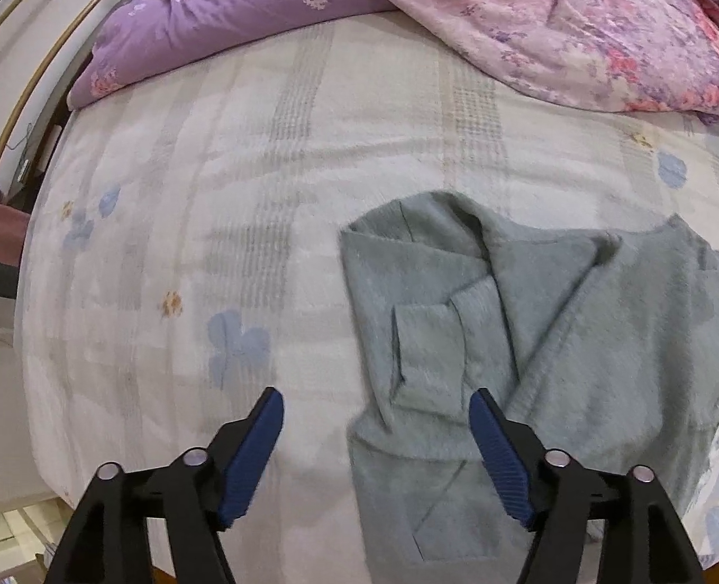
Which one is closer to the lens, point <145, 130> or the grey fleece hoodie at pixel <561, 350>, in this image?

the grey fleece hoodie at pixel <561, 350>

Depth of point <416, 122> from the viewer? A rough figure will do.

32 cm

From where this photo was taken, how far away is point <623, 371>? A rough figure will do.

23 cm

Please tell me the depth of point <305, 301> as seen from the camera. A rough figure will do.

31 cm

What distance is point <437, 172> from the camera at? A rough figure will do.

31 cm

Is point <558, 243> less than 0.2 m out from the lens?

no

